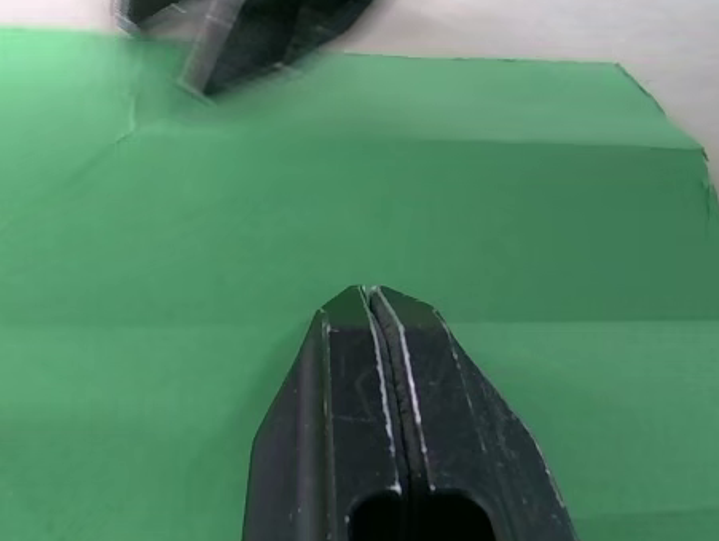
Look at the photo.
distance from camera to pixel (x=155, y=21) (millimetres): 123
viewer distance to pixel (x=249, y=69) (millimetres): 110
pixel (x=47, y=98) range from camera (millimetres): 117
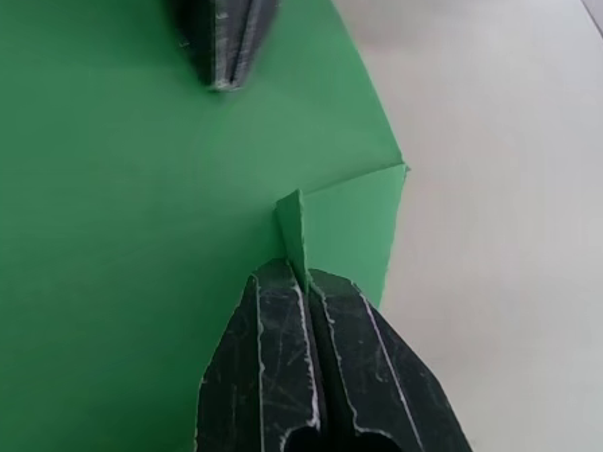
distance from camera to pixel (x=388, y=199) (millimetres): 130
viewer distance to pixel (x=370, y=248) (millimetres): 120
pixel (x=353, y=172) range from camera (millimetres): 126
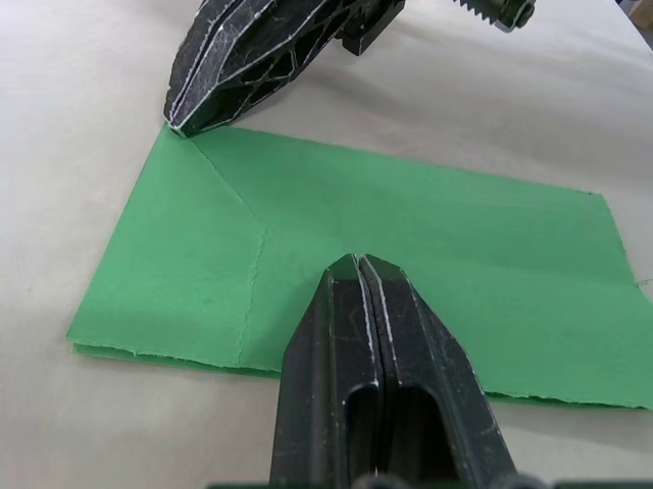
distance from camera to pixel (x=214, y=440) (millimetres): 77
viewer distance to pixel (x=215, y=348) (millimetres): 84
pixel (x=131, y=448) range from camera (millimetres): 75
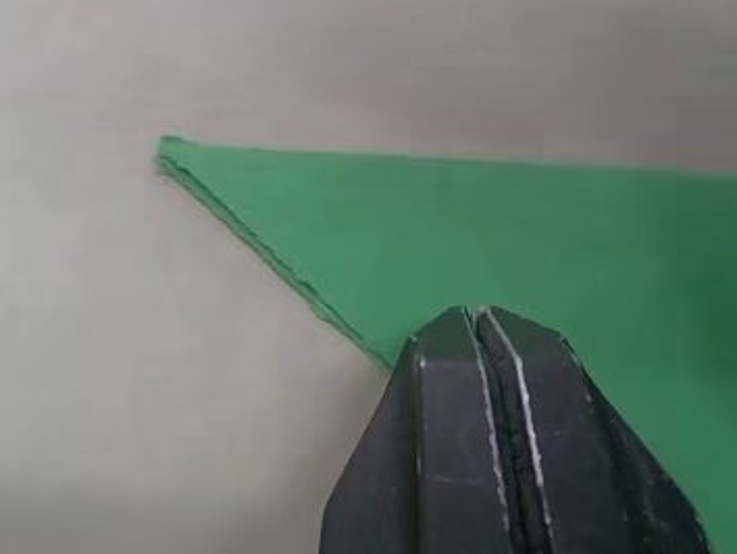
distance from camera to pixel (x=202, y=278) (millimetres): 118
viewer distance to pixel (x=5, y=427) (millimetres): 104
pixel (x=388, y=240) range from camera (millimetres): 116
